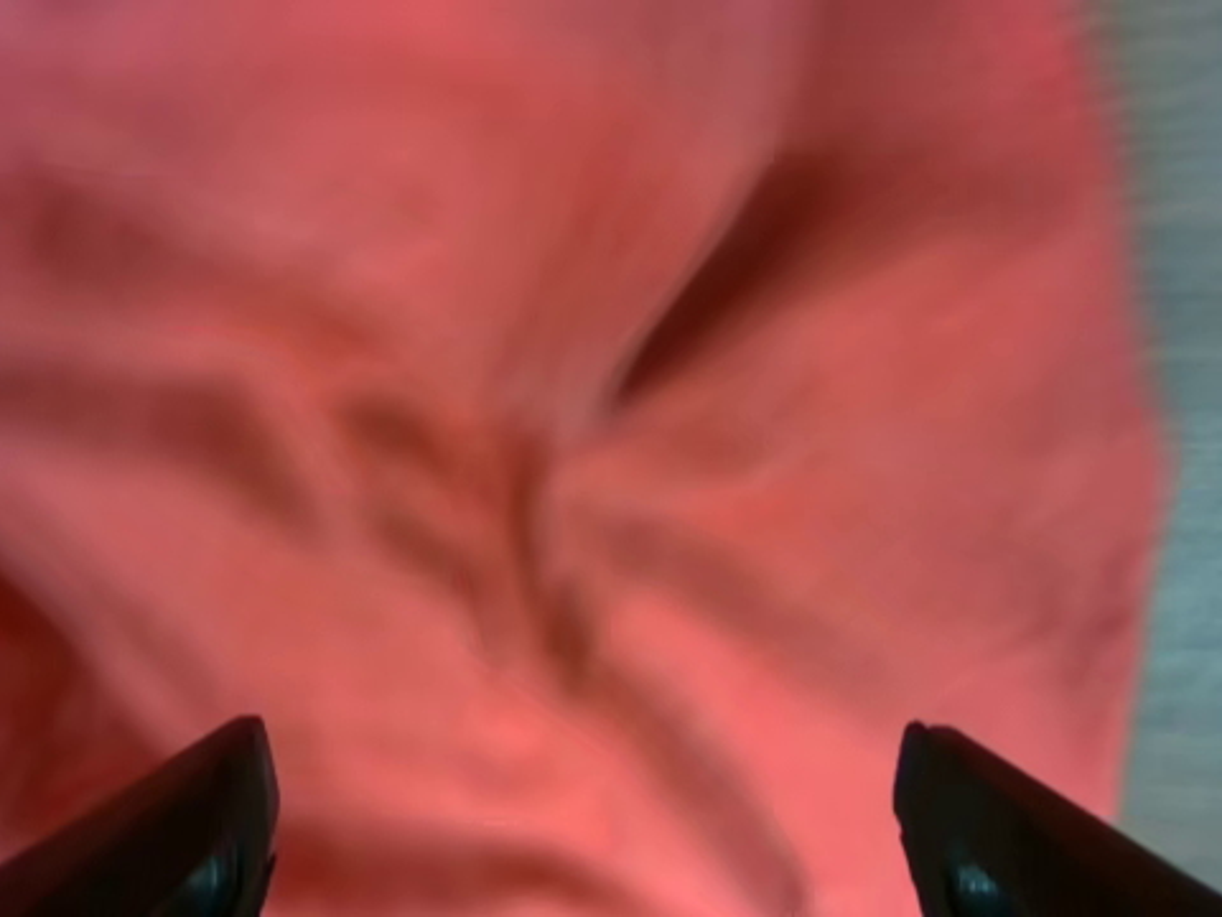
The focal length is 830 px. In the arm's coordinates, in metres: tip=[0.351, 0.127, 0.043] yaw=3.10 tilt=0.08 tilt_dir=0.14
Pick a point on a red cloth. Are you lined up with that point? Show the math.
Red cloth: pixel (472, 380)
Going straight down, the gripper lands at: (630, 520)
Offset right in the image ~ -0.026 m
Offset up in the image ~ 0.025 m
Image right, in the arm's axes = (cos(yaw), sin(yaw)) = (cos(3.10), sin(3.10)) = (-0.999, 0.042)
Image up, in the arm's axes = (-sin(yaw), cos(yaw)) = (-0.042, -0.999)
Move = offset right * image right + offset up * image up = -0.026 * (-0.999, 0.042) + 0.025 * (-0.042, -0.999) = (0.025, -0.026) m
Goal = tip + move = (0.351, 0.127) + (0.025, -0.026) = (0.376, 0.101) m
Length of the move = sqrt(0.025**2 + (-0.026)**2) = 0.036 m
Lined up (within 0.02 m)? 0.036 >= 0.02, so no
